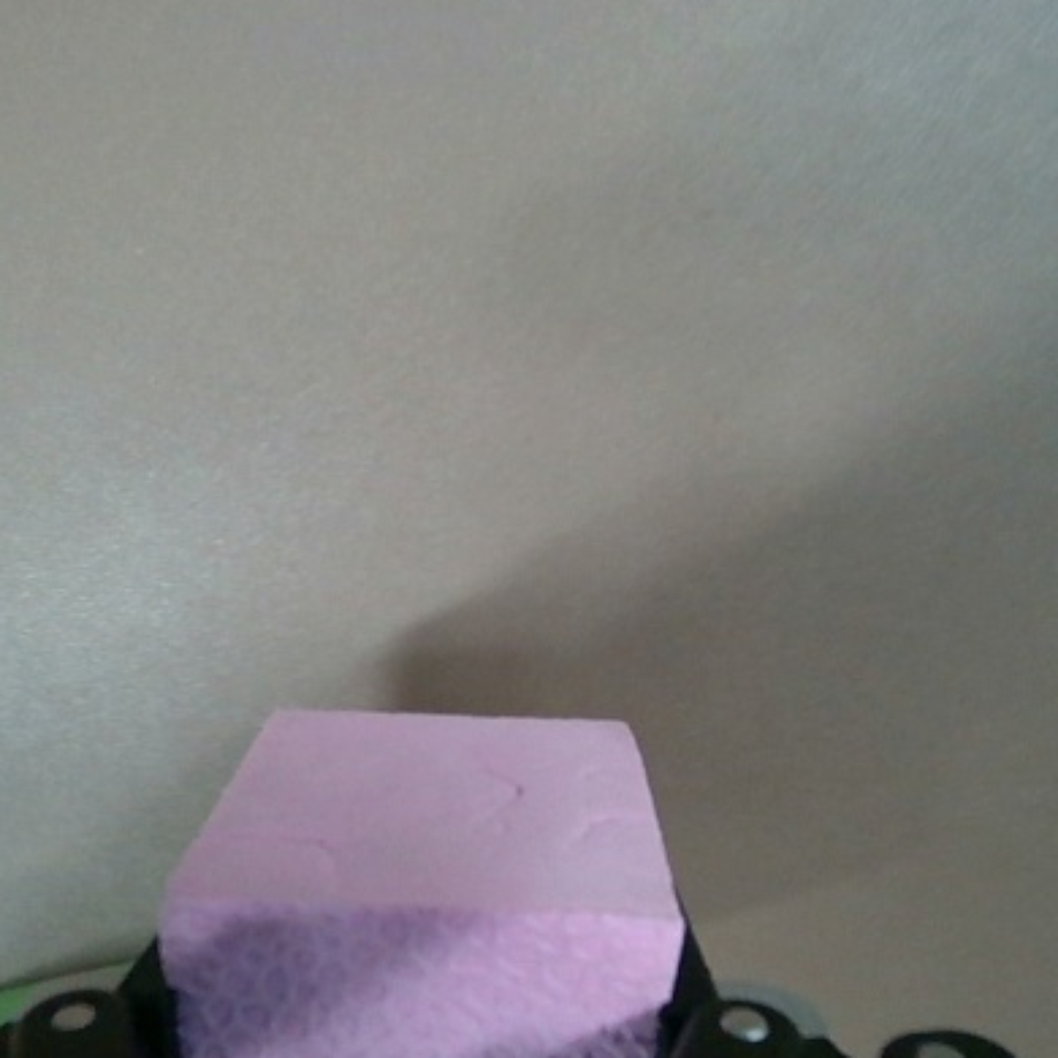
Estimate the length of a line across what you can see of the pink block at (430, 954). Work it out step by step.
Real span ≈ 5.9 cm
Endpoints: (164, 954), (676, 954)
Span in the image = 676 - 164 = 512 px
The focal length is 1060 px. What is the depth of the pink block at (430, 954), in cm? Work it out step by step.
Distance from the camera = focal length · real span / span in the image = 1060 · 5.9 / 512 = 12.2 cm
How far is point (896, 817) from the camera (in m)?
0.21
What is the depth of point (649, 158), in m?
0.19
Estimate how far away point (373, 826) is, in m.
0.14
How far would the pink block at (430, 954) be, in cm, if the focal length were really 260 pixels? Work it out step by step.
Distance from the camera = focal length · real span / span in the image = 260 · 5.9 / 512 = 3.0 cm
